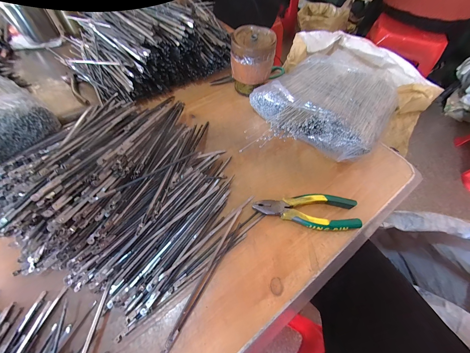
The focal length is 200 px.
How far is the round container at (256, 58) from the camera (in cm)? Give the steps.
Opposite edges: (253, 25), (253, 85)
True size across the line of sight ~ 12.0 cm
Size in the image = 85 - 25 = 60 px
Depth = focal length * true size / size in the image = 200 * 12.0 / 60 = 40.0 cm
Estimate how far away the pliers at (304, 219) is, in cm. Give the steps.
Opposite edges: (260, 212), (357, 218)
True size across the line of sight ~ 14.7 cm
Size in the image = sqrt((357 - 260)**2 + (218 - 212)**2) = 97 px
Depth = focal length * true size / size in the image = 200 * 14.7 / 97 = 30.3 cm
